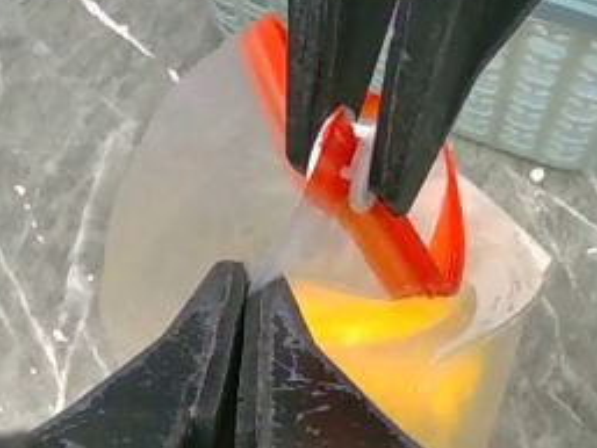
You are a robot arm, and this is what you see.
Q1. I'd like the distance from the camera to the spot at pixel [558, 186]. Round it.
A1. Roughly 0.45 m from the viewpoint.

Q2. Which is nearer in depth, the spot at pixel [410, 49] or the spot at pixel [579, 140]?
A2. Should be the spot at pixel [410, 49].

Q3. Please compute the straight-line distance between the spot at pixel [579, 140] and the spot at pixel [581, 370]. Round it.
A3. It comes to 0.10 m.

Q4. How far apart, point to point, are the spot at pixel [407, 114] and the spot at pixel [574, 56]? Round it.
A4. ~0.22 m

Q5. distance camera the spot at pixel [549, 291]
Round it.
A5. That's 0.43 m.

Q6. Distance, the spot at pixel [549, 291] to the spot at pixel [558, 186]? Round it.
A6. It comes to 0.05 m.

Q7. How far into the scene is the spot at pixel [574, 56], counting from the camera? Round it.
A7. 0.34 m from the camera.

